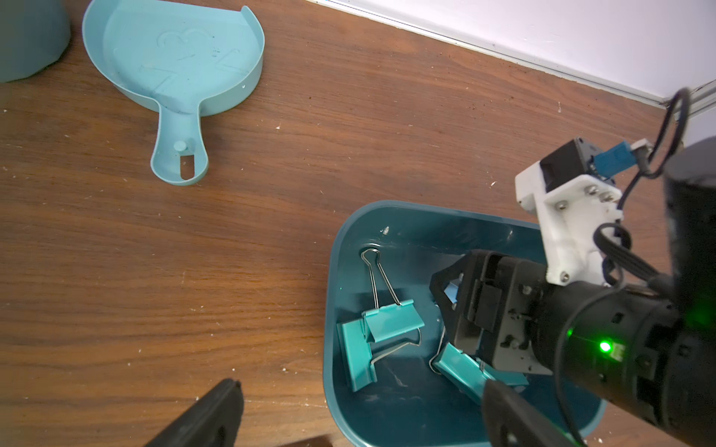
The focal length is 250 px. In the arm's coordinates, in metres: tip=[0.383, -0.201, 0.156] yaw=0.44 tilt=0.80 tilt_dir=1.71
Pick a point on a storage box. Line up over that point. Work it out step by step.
Storage box: at (334, 270)
Where the gripper would land: (325, 354)
Gap right in the picture ≈ 0.004 m
Gap up in the picture ≈ 0.051 m
Picture right, in the arm's axes = (cos(yaw), sin(yaw)) = (cos(0.44), sin(0.44)) = (0.905, 0.426)
Picture up, in the arm's axes = (-sin(yaw), cos(yaw)) = (-0.426, 0.905)
Move = gap right × picture right + gap up × picture up = 0.004 × (0.905, 0.426) + 0.051 × (-0.426, 0.905) = (-0.018, 0.048) m
Goal = tip + move = (0.383, -0.201) + (-0.018, 0.048) = (0.365, -0.153) m
Length of the move = √((-0.018)² + 0.048²) = 0.051 m
Lined up before moving (within 0.02 m)? 0.051 ≥ 0.02, so no
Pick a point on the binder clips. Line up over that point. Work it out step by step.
Binder clips: at (391, 322)
Where the gripper would land: (325, 354)
Gap right in the picture ≈ 0.066 m
Gap up in the picture ≈ 0.018 m
Picture right, in the arm's axes = (cos(yaw), sin(yaw)) = (cos(0.44), sin(0.44)) = (0.905, 0.426)
Picture up, in the arm's axes = (-sin(yaw), cos(yaw)) = (-0.426, 0.905)
Move = gap right × picture right + gap up × picture up = 0.066 × (0.905, 0.426) + 0.018 × (-0.426, 0.905) = (0.052, 0.044) m
Goal = tip + move = (0.383, -0.201) + (0.052, 0.044) = (0.435, -0.157) m
Length of the move = √(0.052² + 0.044²) = 0.068 m
Lined up before moving (within 0.02 m)? 0.068 ≥ 0.02, so no
